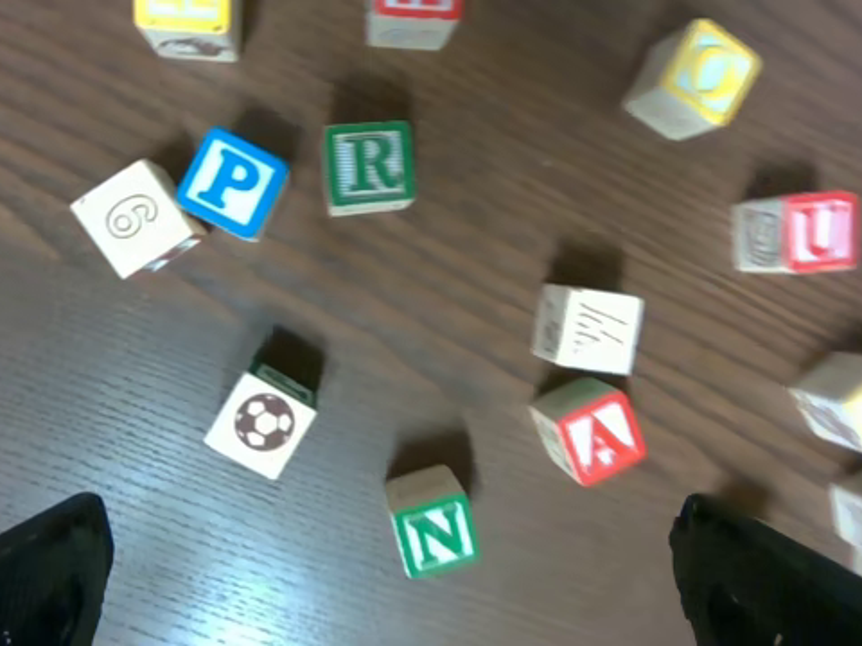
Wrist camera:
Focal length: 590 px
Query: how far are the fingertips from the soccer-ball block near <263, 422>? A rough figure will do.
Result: It measures 12 cm.
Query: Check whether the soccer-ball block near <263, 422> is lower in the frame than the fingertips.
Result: No.
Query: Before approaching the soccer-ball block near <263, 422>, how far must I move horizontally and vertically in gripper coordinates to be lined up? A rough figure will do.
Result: It's 4 cm to the left and 5 cm down.
